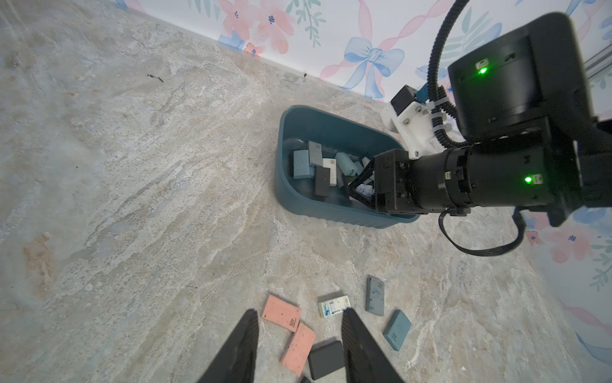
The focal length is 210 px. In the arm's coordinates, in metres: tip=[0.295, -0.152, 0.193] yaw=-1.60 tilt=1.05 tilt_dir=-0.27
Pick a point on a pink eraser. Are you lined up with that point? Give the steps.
Pink eraser: pixel (281, 313)
Spot straight below the gripper: (241, 324)
Error right in the picture ≈ 0.045 m
Error up in the picture ≈ 0.011 m
Picture right, in the arm's axes = (cos(yaw), sin(yaw)) = (cos(-1.60), sin(-1.60)) = (-0.029, -1.000)
Picture up, in the arm's axes = (-sin(yaw), cos(yaw)) = (1.000, -0.029)
Move = error right × picture right + error up × picture up = 0.045 × (-0.029, -1.000) + 0.011 × (1.000, -0.029) = (0.010, -0.045) m
New position = tip + move = (0.295, -0.152) + (0.010, -0.045) = (0.305, -0.197) m
Length of the move = √(0.010² + (-0.045)²) = 0.046 m
Lined up (within 0.02 m)? 0.046 ≥ 0.02, so no
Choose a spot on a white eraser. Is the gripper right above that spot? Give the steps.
White eraser: pixel (330, 307)
Spot straight below the gripper: (241, 324)
Error right in the picture ≈ 0.109 m
Error up in the picture ≈ 0.017 m
Picture right, in the arm's axes = (cos(yaw), sin(yaw)) = (cos(-1.60), sin(-1.60)) = (-0.029, -1.000)
Picture up, in the arm's axes = (-sin(yaw), cos(yaw)) = (1.000, -0.029)
Move = error right × picture right + error up × picture up = 0.109 × (-0.029, -1.000) + 0.017 × (1.000, -0.029) = (0.014, -0.109) m
New position = tip + move = (0.295, -0.152) + (0.014, -0.109) = (0.309, -0.261) m
Length of the move = √(0.014² + (-0.109)²) = 0.110 m
Lined up (within 0.02 m)? 0.110 ≥ 0.02, so no
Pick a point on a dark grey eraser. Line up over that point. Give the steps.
Dark grey eraser: pixel (375, 294)
Spot straight below the gripper: (241, 324)
Error right in the picture ≈ 0.184 m
Error up in the picture ≈ 0.035 m
Picture right, in the arm's axes = (cos(yaw), sin(yaw)) = (cos(-1.60), sin(-1.60)) = (-0.029, -1.000)
Picture up, in the arm's axes = (-sin(yaw), cos(yaw)) = (1.000, -0.029)
Move = error right × picture right + error up × picture up = 0.184 × (-0.029, -1.000) + 0.035 × (1.000, -0.029) = (0.030, -0.185) m
New position = tip + move = (0.295, -0.152) + (0.030, -0.185) = (0.325, -0.337) m
Length of the move = √(0.030² + (-0.185)²) = 0.187 m
Lined up already (within 0.02 m)? 0.187 ≥ 0.02, so no
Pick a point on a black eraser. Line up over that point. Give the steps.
Black eraser: pixel (321, 174)
Spot straight below the gripper: (241, 324)
Error right in the picture ≈ 0.097 m
Error up in the picture ≈ 0.197 m
Picture right, in the arm's axes = (cos(yaw), sin(yaw)) = (cos(-1.60), sin(-1.60)) = (-0.029, -1.000)
Picture up, in the arm's axes = (-sin(yaw), cos(yaw)) = (1.000, -0.029)
Move = error right × picture right + error up × picture up = 0.097 × (-0.029, -1.000) + 0.197 × (1.000, -0.029) = (0.194, -0.103) m
New position = tip + move = (0.295, -0.152) + (0.194, -0.103) = (0.489, -0.255) m
Length of the move = √(0.194² + (-0.103)²) = 0.220 m
Lined up already (within 0.02 m)? 0.220 ≥ 0.02, so no
